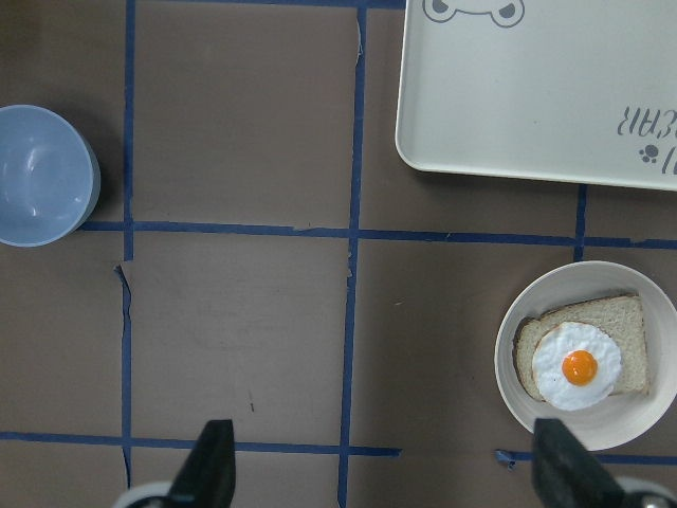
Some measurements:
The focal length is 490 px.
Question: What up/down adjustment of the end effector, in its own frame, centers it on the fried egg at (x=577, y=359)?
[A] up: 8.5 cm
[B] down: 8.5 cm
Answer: [B]

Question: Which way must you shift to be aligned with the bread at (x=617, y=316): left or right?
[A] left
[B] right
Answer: [B]

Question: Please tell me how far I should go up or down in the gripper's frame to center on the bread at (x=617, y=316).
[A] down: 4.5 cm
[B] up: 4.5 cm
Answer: [A]

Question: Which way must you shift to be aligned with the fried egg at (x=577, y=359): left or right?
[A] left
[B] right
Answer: [B]

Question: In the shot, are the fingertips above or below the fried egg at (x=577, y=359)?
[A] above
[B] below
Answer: [B]

